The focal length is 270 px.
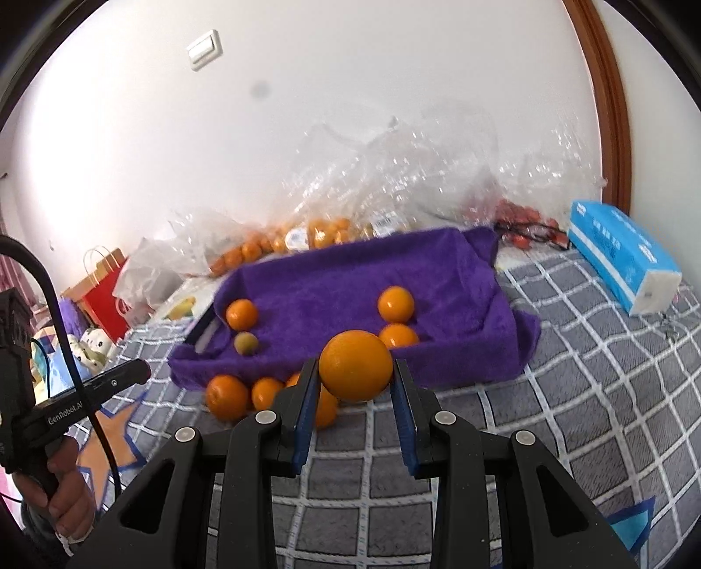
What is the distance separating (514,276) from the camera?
0.267 m

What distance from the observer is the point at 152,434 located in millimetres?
194

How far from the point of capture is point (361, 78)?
36.3 cm

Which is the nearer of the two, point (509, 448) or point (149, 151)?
point (509, 448)

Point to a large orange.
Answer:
(355, 365)

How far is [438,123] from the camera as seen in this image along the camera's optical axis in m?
0.237

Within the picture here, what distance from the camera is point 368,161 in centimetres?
41.3

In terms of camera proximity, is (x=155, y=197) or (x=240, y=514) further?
(x=155, y=197)

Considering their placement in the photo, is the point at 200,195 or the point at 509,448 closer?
the point at 509,448

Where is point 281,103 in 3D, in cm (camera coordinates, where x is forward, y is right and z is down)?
(40.8, -14.2, -37.6)

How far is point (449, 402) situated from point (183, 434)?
0.167 metres

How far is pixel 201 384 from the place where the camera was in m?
0.233

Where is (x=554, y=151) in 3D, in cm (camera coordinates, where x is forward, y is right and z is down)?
(30.2, 32.3, -23.9)

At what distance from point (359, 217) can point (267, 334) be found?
0.232 meters

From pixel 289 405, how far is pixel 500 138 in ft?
1.722

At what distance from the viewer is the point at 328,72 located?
0.362 m

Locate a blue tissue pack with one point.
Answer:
(621, 258)

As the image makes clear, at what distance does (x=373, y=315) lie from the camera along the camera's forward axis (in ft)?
0.901

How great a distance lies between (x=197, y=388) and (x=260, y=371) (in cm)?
10.0
